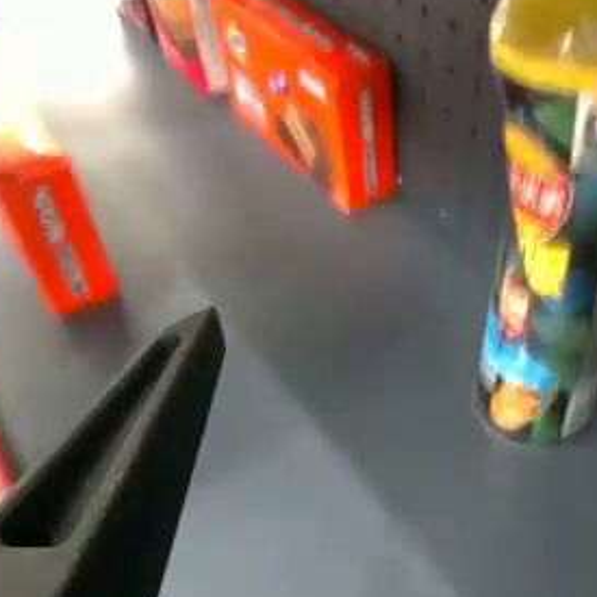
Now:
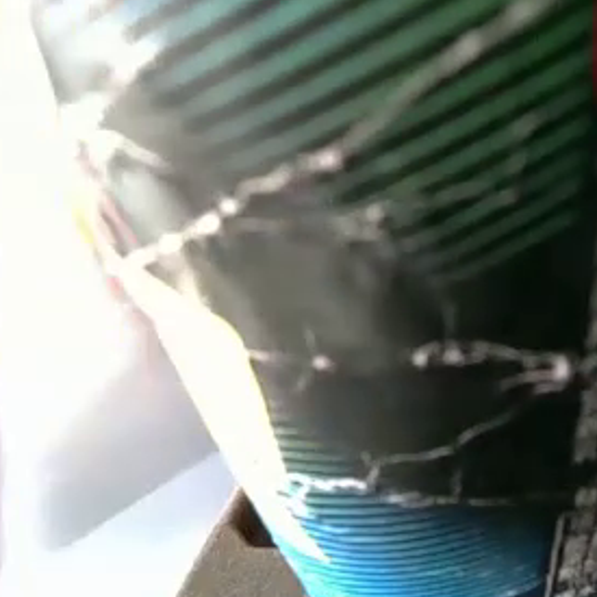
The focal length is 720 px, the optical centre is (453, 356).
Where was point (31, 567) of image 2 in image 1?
hidden
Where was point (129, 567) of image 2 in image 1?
hidden
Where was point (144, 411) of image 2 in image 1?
hidden
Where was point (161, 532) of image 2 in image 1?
hidden
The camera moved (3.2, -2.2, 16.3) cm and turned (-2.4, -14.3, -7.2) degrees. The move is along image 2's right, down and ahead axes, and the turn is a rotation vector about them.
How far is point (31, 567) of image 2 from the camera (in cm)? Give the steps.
Match in image 1: hidden, so can't triangulate
Estimated depth ~ 21.8 cm
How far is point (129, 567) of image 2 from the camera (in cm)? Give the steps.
Match in image 1: hidden, so can't triangulate
Estimated depth ~ 21.3 cm
